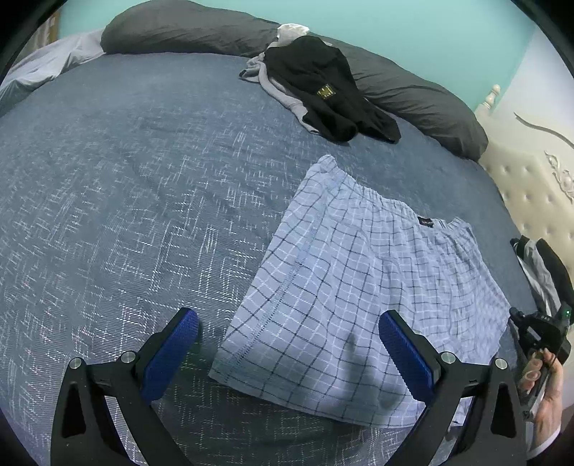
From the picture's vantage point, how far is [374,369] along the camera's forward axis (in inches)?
5.37

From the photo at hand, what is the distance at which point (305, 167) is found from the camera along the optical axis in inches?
9.53

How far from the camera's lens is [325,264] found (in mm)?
167

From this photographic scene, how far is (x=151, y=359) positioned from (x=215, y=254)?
0.297ft

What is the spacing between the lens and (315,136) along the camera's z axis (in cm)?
30.8

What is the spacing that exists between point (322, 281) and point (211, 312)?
0.08m

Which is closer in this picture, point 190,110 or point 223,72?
point 190,110

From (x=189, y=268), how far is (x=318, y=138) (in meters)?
0.27

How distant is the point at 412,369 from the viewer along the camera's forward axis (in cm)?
7.1

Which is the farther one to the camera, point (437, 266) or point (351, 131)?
point (351, 131)

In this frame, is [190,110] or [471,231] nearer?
[190,110]

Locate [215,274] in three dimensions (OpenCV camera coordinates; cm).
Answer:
(-4.8, 2.0, 13.8)

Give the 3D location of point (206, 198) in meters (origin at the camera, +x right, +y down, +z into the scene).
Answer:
(-0.067, -0.036, 0.167)

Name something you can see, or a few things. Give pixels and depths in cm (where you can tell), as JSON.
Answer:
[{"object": "dark grey pillows", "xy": [423, 96], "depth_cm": 61.6}, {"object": "blue patterned bedspread", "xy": [125, 186], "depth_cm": 14.3}, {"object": "cream tufted headboard", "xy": [534, 190]}]

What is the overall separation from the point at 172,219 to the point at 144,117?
0.636 ft

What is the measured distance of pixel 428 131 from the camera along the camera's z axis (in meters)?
0.71

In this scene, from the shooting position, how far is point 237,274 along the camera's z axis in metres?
0.14

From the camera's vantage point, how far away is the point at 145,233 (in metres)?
0.13
